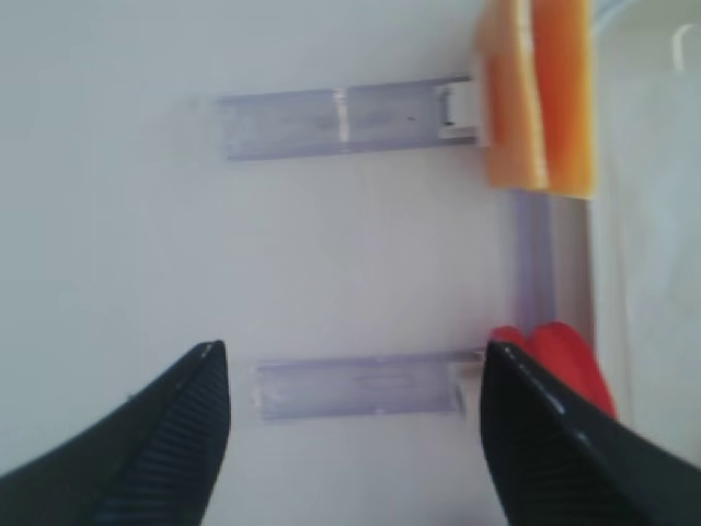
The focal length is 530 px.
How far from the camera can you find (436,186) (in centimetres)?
29.6

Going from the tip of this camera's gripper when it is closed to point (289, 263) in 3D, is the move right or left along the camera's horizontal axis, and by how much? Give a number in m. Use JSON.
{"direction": "left", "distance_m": 0.036}

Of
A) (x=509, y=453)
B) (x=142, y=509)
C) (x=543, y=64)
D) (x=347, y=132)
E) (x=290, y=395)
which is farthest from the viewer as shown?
(x=290, y=395)

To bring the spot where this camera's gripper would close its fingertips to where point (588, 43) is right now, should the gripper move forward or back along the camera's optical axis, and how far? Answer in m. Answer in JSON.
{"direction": "forward", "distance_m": 0.070}

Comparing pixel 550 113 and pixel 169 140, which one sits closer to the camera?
pixel 550 113

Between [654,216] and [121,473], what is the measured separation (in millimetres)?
300

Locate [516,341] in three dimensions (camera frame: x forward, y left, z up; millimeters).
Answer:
(243, -74, -46)

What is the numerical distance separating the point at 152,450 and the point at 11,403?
303 millimetres

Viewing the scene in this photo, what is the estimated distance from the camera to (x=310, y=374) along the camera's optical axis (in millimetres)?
312

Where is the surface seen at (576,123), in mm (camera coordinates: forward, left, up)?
(198, -82, 42)

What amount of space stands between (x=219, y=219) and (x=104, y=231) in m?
0.065

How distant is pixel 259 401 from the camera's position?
0.315 meters

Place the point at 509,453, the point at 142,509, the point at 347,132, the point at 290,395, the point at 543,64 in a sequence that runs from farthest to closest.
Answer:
the point at 290,395 > the point at 347,132 > the point at 543,64 > the point at 509,453 > the point at 142,509

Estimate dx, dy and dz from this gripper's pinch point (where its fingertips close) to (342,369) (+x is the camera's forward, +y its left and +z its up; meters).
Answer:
(0.190, 0.007, -0.048)

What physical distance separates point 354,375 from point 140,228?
147mm

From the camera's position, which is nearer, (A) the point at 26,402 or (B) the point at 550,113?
(B) the point at 550,113

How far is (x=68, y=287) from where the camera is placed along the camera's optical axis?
0.309 m

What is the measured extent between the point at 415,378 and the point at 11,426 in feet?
0.793

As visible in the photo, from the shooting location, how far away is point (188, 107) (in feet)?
0.963

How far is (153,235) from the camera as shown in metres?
0.303

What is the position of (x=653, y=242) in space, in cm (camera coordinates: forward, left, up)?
(29.6, -16.5, -0.2)

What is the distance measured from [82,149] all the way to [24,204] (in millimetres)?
46

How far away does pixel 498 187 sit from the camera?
0.961 feet

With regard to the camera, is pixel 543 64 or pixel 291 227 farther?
pixel 291 227

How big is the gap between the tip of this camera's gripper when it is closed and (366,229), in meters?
0.182

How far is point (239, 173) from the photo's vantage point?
11.71 inches

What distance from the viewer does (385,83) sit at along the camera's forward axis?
0.288 metres
